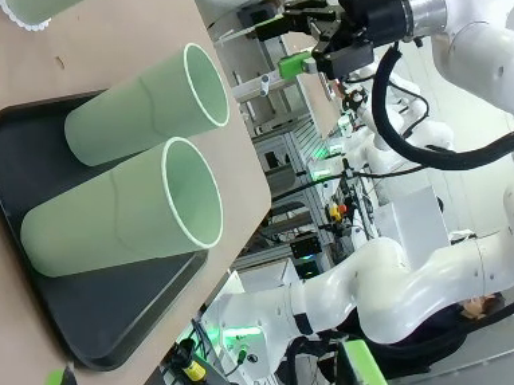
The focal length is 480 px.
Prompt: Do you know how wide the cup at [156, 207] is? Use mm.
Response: 69 mm

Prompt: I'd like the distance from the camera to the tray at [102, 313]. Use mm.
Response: 443 mm

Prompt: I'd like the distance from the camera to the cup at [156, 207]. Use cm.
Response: 32.0 cm

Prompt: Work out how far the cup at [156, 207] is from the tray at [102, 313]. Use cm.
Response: 17.9 cm

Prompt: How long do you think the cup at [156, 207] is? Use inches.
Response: 6.6 in

